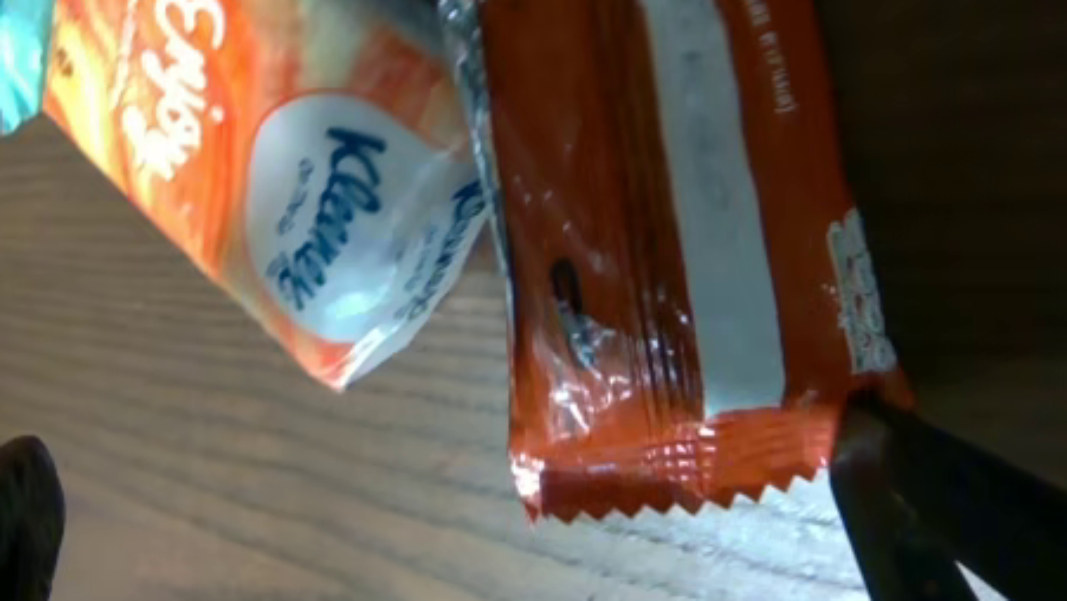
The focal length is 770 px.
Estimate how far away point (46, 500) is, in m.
0.093
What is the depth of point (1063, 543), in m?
0.062
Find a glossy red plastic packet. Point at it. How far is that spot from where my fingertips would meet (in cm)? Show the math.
Where the fingertips would meet: at (422, 489), depth: about 9.5 cm
Glossy red plastic packet: at (628, 13), depth: about 8.0 cm
Forward = object depth - fingertip depth = 8.0 - 9.5 = -1.5 cm
Right of the fingertips: about 2.1 cm
Down from the fingertips: about -5.5 cm
Straight-line distance = sqrt(forward^2 + right^2 + down^2) = sqrt((-1.5)^2 + 2.1^2 + (-5.5)^2) = 6.1 cm
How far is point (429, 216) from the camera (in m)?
0.096
